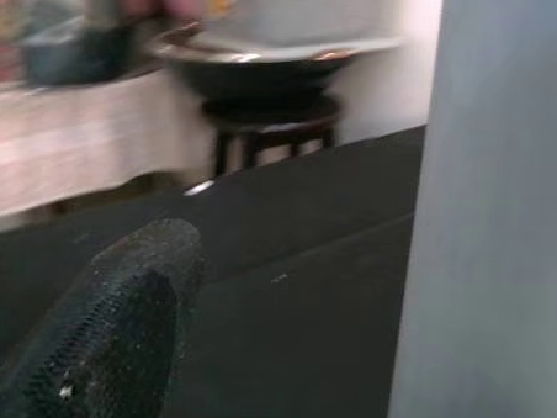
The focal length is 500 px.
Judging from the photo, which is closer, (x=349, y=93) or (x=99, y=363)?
(x=99, y=363)

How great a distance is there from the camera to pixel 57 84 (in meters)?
0.767

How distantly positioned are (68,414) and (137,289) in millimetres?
16

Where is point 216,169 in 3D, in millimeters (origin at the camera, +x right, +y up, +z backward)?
(-96, 63, -793)

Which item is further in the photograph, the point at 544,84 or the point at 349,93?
the point at 349,93

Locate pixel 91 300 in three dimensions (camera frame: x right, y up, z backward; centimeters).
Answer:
(-2.3, -1.1, -6.4)

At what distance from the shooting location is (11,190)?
74.6cm

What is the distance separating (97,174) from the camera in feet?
2.722

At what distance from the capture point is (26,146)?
2.455ft

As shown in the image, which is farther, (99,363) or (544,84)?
(99,363)

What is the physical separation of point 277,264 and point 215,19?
483 mm

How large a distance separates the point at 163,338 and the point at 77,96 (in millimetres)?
794

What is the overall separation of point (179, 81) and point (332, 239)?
0.433 m

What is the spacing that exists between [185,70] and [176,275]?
705mm

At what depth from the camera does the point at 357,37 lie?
0.743 meters

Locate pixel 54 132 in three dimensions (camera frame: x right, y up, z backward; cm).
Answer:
(-33.4, 11.6, -77.2)

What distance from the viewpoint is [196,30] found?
2.554 ft

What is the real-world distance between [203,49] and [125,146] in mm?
224

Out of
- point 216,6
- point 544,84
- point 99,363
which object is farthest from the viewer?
point 216,6

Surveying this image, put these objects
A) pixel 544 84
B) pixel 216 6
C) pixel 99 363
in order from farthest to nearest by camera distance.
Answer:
pixel 216 6 > pixel 99 363 > pixel 544 84

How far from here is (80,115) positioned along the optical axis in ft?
2.601

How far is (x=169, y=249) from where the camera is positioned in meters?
0.073

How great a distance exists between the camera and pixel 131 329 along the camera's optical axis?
0.224 ft
